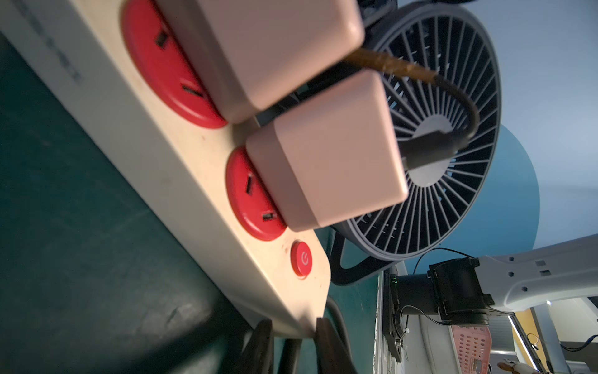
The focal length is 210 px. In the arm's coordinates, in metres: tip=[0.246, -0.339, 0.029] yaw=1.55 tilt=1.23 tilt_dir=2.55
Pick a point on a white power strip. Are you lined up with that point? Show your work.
White power strip: pixel (169, 155)
Going straight down, the gripper lands at: (296, 311)
Gap right in the picture ≈ -0.069 m
Gap up in the picture ≈ 0.038 m
Picture right, in the arm's axes = (cos(yaw), sin(yaw)) = (cos(1.55), sin(1.55)) = (0.021, 1.000)
Picture up, in the arm's axes = (-sin(yaw), cos(yaw)) = (-1.000, 0.021)
Move = gap right * picture right + gap up * picture up = -0.069 * (0.021, 1.000) + 0.038 * (-1.000, 0.021) = (-0.039, -0.068) m
New position = tip + move = (0.246, -0.339) + (-0.039, -0.068) = (0.207, -0.407) m
Distance to move = sqrt((-0.039)^2 + (-0.068)^2) = 0.078 m
Lined up (within 0.02 m)? 0.078 >= 0.02, so no
